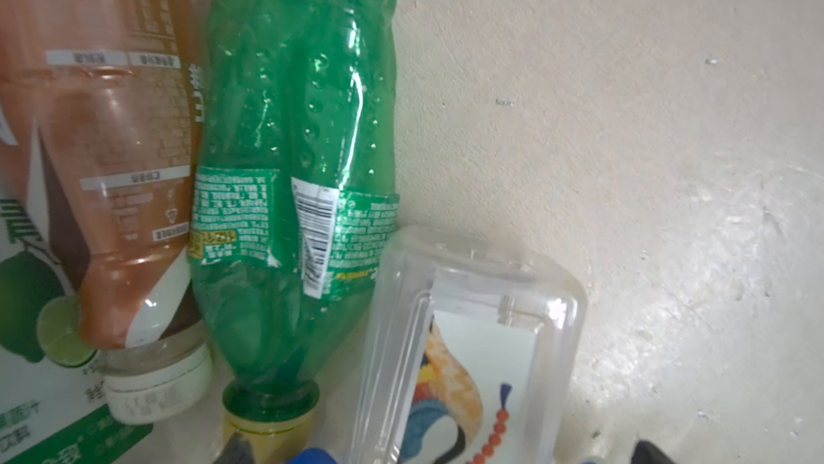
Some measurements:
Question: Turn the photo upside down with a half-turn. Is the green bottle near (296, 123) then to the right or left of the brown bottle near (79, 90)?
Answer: left

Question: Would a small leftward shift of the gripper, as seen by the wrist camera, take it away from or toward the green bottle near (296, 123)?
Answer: toward

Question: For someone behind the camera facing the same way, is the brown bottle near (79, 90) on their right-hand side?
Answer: no

